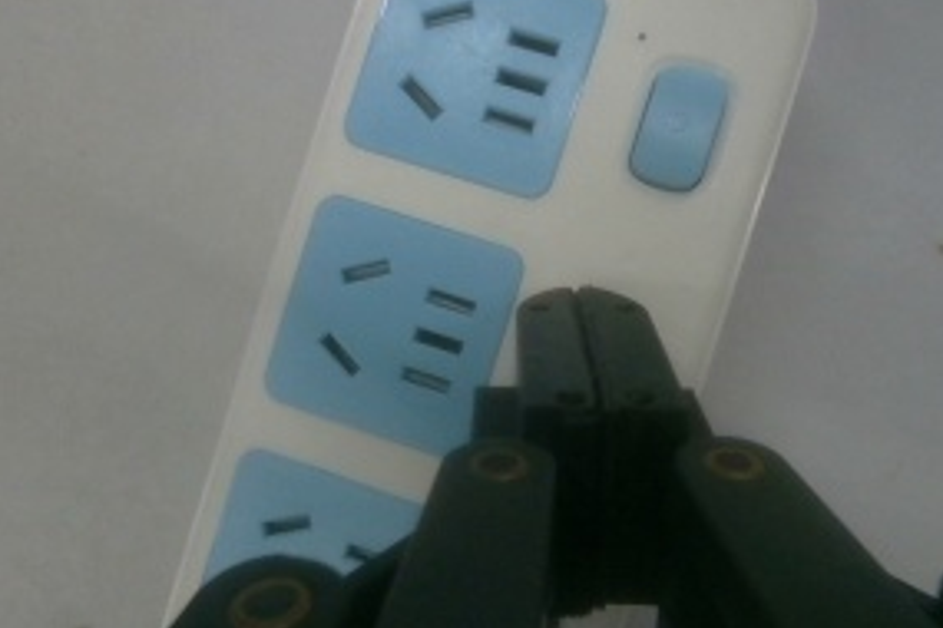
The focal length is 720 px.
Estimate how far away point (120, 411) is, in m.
0.149
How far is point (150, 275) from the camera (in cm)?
14.9
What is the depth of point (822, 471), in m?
0.139
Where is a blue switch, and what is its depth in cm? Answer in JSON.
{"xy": [679, 120], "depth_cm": 10.3}
